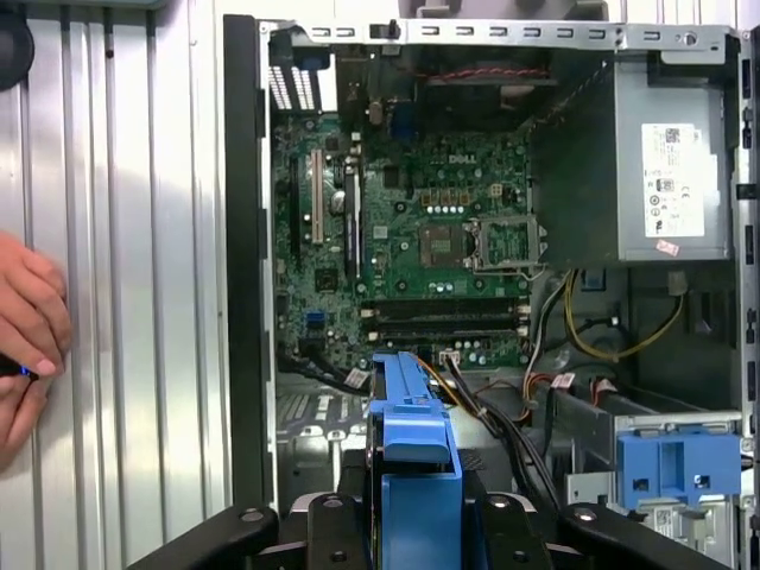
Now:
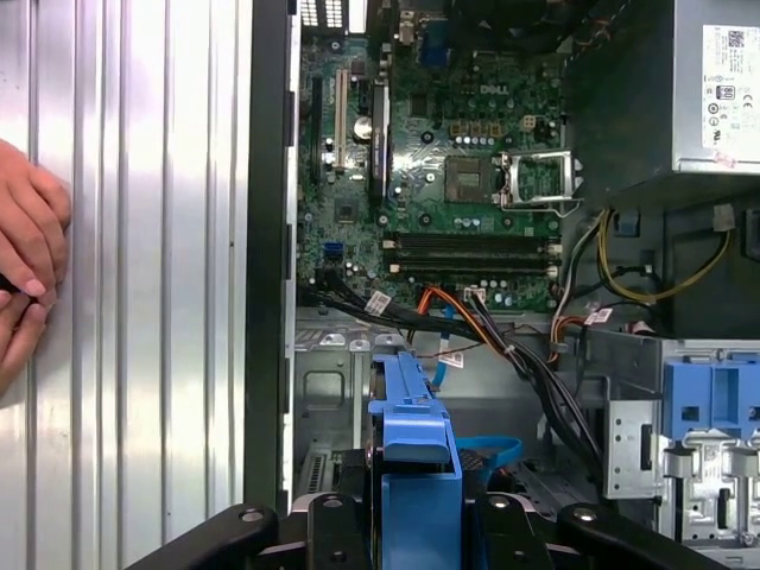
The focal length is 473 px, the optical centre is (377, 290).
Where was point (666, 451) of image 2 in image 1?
hidden
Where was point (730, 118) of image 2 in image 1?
[671, 208]
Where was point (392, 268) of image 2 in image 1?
[371, 336]
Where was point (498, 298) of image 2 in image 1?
[472, 358]
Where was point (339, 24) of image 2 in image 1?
[311, 106]
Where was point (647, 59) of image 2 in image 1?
[596, 149]
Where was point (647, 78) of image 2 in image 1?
[597, 167]
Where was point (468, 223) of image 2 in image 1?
[442, 287]
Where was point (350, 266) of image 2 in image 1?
[332, 334]
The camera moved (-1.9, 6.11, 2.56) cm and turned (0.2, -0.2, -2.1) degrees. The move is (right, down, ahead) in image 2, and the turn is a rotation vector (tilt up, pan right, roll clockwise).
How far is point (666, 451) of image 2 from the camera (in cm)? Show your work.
Match in image 1: hidden, so can't triangulate
Depth by eye ≈ 28.7 cm
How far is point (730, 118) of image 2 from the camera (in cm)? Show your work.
Match in image 1: (671, 208)
Lens distortion: small
Corrected for the turn = (671, 208) rotated by (-0.2, 0.2, 2.1) degrees = (676, 220)
Shift in y = 220 - 118 = 102 px
Pixels from centre = 220 - 290 = -70 px
Depth = (focal length * move down - pixels from centre * move ahead) / shift = (473 * 6.11 - (-70) * 2.56) / 102 = (2890.03 - (-179.2)) / 102 = 3069.23 / 102 = 30.1 cm
